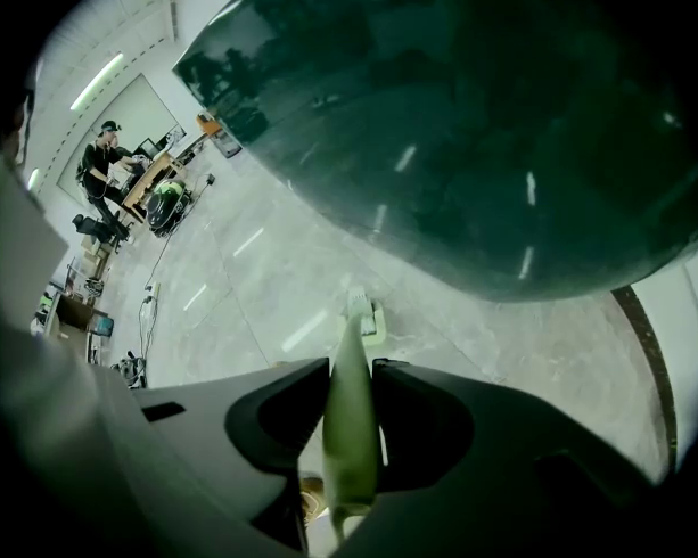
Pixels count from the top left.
Between pixel x=233, y=205 and the floor near x=247, y=282, the one closer to the camera is the floor near x=247, y=282.
The distance between the lens and pixel x=246, y=207 is 73.9cm.
Comparing pixel x=251, y=325 with pixel x=285, y=205, the nearer to the camera is pixel x=251, y=325.
The distance from the floor near x=247, y=282 to pixel x=285, y=205 is 35.7cm.
The image puts pixel x=329, y=254 at a depth of 52.0cm.
By my estimate, pixel x=388, y=323 is 40.7cm from the camera.
The depth of pixel x=289, y=358 is 41.6cm.
